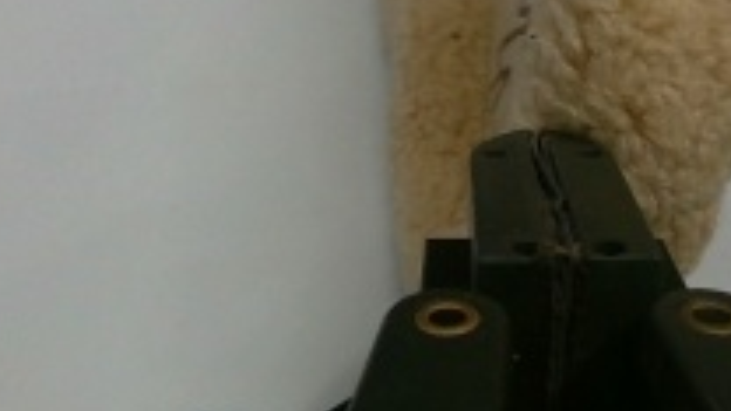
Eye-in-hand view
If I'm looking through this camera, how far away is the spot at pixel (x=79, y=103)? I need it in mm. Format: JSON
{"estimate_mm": 246}
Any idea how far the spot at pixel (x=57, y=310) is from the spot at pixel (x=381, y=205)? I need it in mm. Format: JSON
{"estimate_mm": 83}
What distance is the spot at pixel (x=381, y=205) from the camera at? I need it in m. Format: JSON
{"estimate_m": 0.208}
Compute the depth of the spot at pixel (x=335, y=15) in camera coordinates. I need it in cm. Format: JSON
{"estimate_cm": 26.4}
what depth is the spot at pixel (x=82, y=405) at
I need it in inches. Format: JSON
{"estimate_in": 7.1}
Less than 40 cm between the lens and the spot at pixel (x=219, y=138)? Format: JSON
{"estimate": true}
